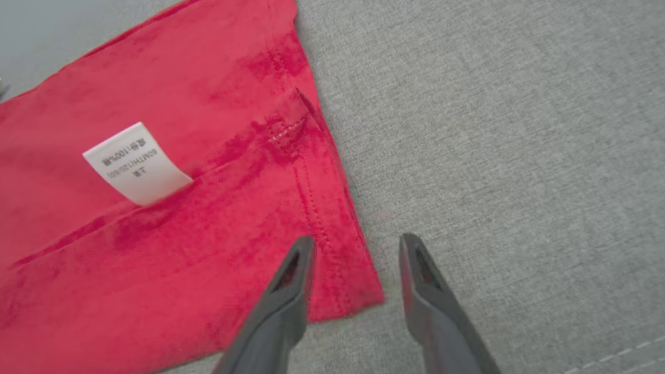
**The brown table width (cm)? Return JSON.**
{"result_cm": null}

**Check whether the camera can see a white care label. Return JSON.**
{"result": true}

